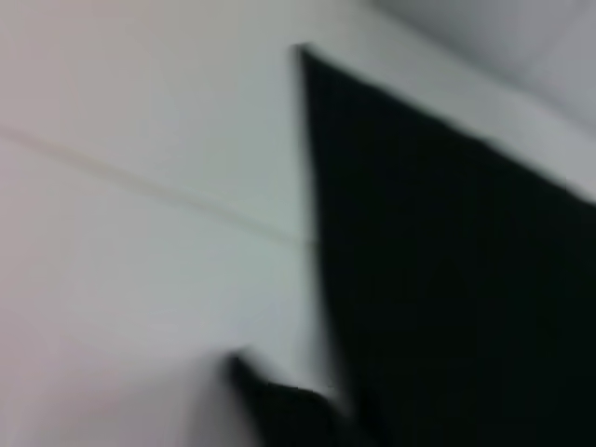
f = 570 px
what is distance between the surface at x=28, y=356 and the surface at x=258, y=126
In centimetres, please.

28.5 centimetres.

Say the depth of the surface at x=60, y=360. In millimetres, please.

249 millimetres.

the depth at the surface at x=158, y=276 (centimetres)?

31.3 centimetres.

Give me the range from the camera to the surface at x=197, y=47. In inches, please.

20.3 inches.

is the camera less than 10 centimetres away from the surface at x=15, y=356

No.

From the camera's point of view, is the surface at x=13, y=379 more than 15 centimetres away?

Yes.

